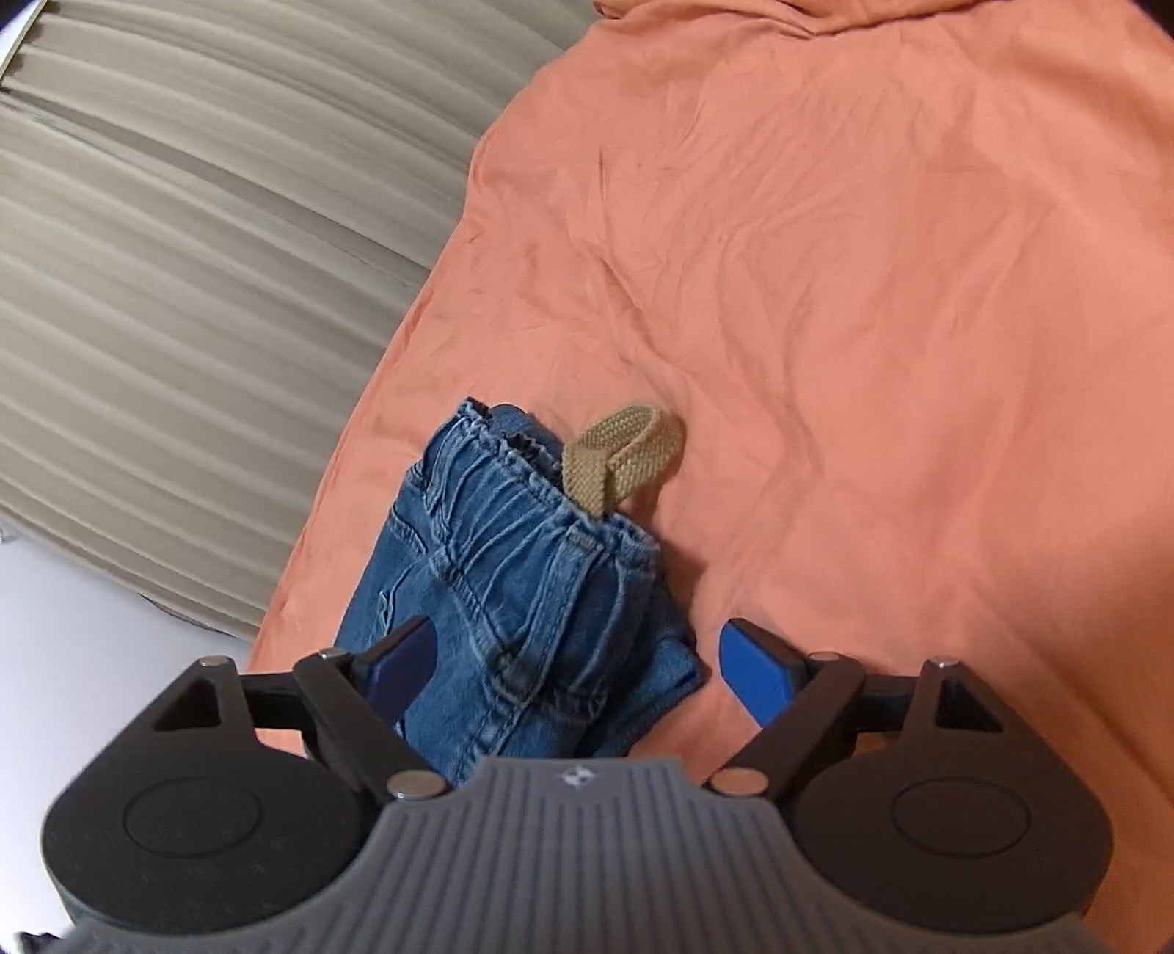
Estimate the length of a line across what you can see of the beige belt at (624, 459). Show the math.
Actual span: about 3.0 cm
Edge pixels: (599, 420), (643, 488)
Span in pixels = sqrt((643 - 599)^2 + (488 - 420)^2) = 81 px
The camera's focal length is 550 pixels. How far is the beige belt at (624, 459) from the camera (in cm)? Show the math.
Distance = focal length * actual span / span in pixels = 550 * 3.0 / 81 = 20.4 cm
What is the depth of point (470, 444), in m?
0.21
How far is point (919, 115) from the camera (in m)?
0.15
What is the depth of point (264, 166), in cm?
101.9
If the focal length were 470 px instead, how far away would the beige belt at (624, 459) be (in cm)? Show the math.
Distance = focal length * actual span / span in pixels = 470 * 3.0 / 81 = 17.4 cm
